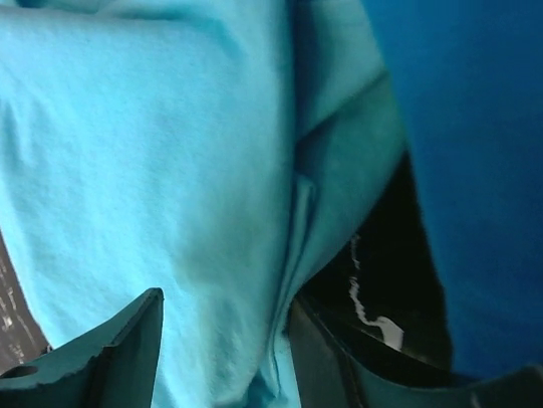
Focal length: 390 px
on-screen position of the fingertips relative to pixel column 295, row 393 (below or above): above
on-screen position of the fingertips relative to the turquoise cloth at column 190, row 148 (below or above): below
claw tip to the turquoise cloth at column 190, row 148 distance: 2 inches
